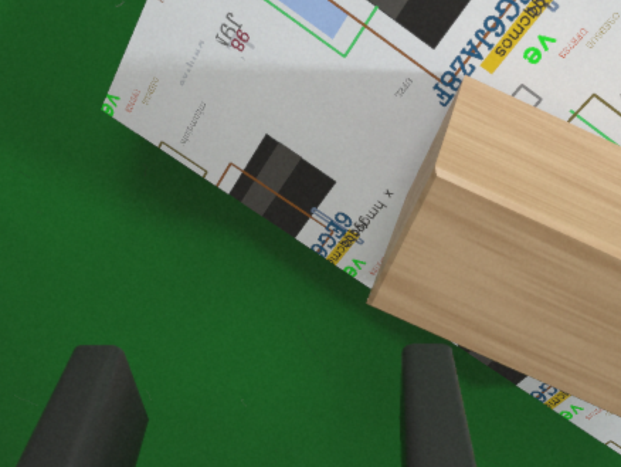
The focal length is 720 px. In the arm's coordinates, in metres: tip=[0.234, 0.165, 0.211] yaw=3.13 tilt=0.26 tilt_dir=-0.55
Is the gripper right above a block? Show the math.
Block: at (569, 259)
Where the gripper would land: (419, 71)
Gap right in the image ≈ 0.047 m
Gap up in the image ≈ -0.019 m
Image right, in the arm's axes = (cos(yaw), sin(yaw)) = (cos(3.13), sin(3.13)) = (-1.000, 0.012)
Image up, in the arm's axes = (-sin(yaw), cos(yaw)) = (-0.012, -1.000)
Move = gap right × image right + gap up × image up = 0.047 × (-1.000, 0.012) + (-0.019) × (-0.012, -1.000) = (-0.047, 0.020) m
Goal = tip + move = (0.234, 0.165) + (-0.047, 0.020) = (0.187, 0.185) m
Length of the move = √((-0.047)² + 0.020²) = 0.051 m
Lined up (within 0.02 m)? 0.051 ≥ 0.02, so no
